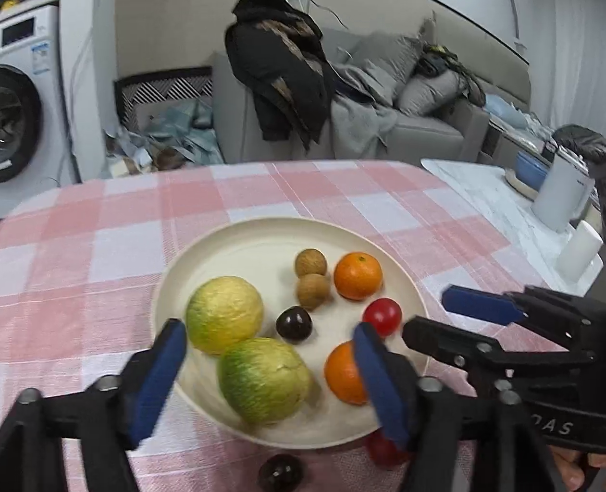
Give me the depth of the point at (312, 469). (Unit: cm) I'd say 13.4 cm.
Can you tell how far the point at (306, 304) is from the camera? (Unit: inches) Estimated at 8.4 in.
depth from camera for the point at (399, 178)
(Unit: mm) It's 443 mm away.
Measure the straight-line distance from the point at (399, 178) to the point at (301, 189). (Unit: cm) Best guess: 17.7 cm.
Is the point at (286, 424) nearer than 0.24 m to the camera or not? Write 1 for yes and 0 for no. 1
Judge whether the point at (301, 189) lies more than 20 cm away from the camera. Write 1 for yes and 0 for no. 1
